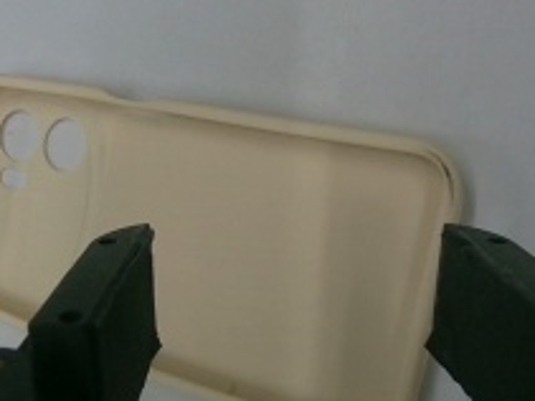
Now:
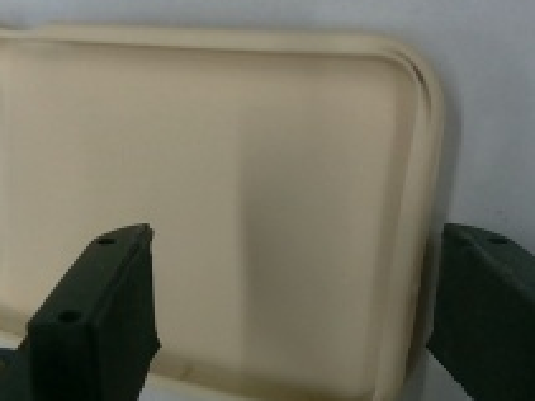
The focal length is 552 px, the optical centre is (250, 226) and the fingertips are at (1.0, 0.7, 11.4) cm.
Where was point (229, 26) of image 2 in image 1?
[300, 118]
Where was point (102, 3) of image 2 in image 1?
[200, 88]
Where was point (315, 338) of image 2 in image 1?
[345, 366]
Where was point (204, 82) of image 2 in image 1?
[275, 157]
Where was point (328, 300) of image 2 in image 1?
[359, 336]
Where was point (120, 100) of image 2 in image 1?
[204, 163]
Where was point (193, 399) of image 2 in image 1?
out of view
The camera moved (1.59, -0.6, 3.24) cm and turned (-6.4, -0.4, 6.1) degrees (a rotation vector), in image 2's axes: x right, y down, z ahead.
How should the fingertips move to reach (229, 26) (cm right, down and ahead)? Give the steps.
Same point in image 1: (300, 118)
Lens distortion: small
Without the rotation = (300, 118) rotated by (6.4, 0.4, -6.1) degrees = (290, 47)
Parallax in x = 290 − 229 = 61 px
Pixels from centre = 290 − 250 = 40 px
Depth = (focal length × move right − pixels from centre × move ahead) ÷ parallax = (552 × 1.59 − 40 × 3.24) ÷ 61 = (877.68 − 129.6) ÷ 61 = 748.08 ÷ 61 = 12.3 cm
Right of the camera = (x − centre x) × depth ÷ focal length = (229 − 250) × 12.3 ÷ 552 = -0.5 cm
Down from the camera = (y − centre y) × depth ÷ focal length = (26 − 226) × 12.3 ÷ 552 = -4.5 cm
Offset = (right, down, depth) − fingertips = (-0.5, -4.5, 12.3) − (1.0, 0.7, 11.4) = (-1.5, -5.2, 0.9) cm
Between the fingers? no
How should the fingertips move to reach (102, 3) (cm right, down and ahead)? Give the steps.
Same point in image 1: (200, 88)
Lens distortion: small
Without the rotation = (200, 88) rotated by (6.4, 0.4, -6.1) degrees = (184, 27)
Parallax in x = 184 − 102 = 82 px
Pixels from centre = 184 − 250 = -66 px
Depth = (focal length × move right − pixels from centre × move ahead) ÷ parallax = (552 × 1.59 − (-66) × 3.24) ÷ 82 = (877.68 − (-213.84)) ÷ 82 = 1091.52 ÷ 82 = 13.3 cm
Right of the camera = (x − centre x) × depth ÷ focal length = (102 − 250) × 13.3 ÷ 552 = -3.6 cm
Down from the camera = (y − centre y) × depth ÷ focal length = (3 − 226) × 13.3 ÷ 552 = -5.4 cm
Offset = (right, down, depth) − fingertips = (-3.6, -5.4, 13.3) − (1.0, 0.7, 11.4) = (-4.6, -6.1, 1.9) cm
Between the fingers? no
